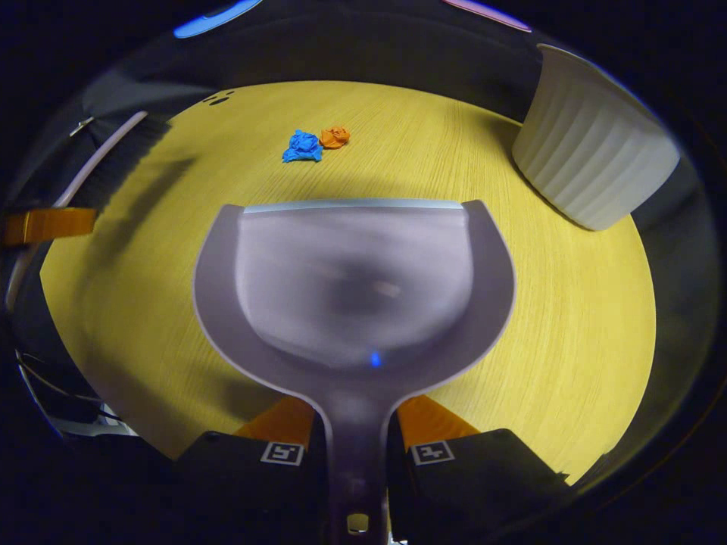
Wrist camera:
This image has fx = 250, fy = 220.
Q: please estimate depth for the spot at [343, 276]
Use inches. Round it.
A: Close to 6 inches.
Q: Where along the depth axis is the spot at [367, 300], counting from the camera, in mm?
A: About 158 millimeters from the camera.
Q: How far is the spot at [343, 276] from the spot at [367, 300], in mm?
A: That's roughly 25 millimeters.
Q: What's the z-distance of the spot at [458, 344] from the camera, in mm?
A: Somewhere near 131 millimeters.
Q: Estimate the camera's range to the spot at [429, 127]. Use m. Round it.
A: 0.27 meters from the camera.
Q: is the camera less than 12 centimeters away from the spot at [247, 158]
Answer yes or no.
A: no
